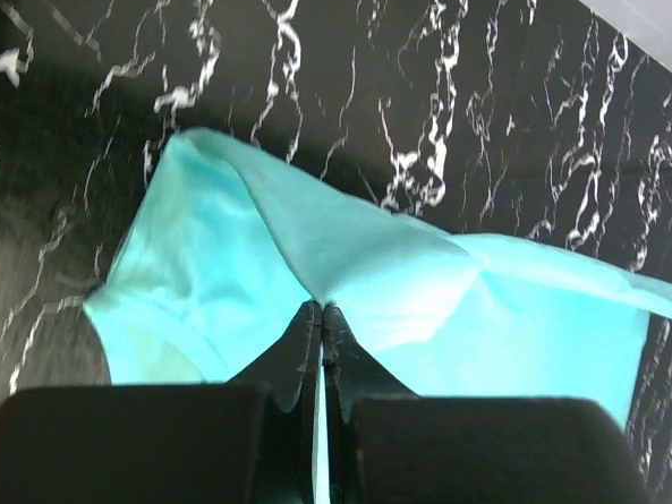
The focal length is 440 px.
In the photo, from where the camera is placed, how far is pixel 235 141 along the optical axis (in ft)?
0.851

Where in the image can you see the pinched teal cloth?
[418, 288]

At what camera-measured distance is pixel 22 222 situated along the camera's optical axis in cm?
21.8

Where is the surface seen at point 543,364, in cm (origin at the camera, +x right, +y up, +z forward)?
(20.6, -11.1, 43.8)

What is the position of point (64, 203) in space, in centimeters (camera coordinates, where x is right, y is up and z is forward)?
(-14.1, 2.5, 22.6)

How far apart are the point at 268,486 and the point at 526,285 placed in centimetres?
40.4

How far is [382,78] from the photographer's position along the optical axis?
0.310 metres

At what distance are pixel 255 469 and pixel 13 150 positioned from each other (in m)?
0.243

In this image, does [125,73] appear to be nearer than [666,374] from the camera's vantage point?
Yes

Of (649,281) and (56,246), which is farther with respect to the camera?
(649,281)

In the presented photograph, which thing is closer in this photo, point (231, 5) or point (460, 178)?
point (231, 5)

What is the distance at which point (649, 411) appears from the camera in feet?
1.846

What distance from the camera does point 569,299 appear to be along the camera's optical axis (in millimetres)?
440

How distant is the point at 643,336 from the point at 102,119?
59.9cm

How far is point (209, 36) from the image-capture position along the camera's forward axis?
0.251m

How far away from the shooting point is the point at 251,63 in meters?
0.265

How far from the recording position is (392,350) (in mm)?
338

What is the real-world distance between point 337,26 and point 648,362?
0.545m
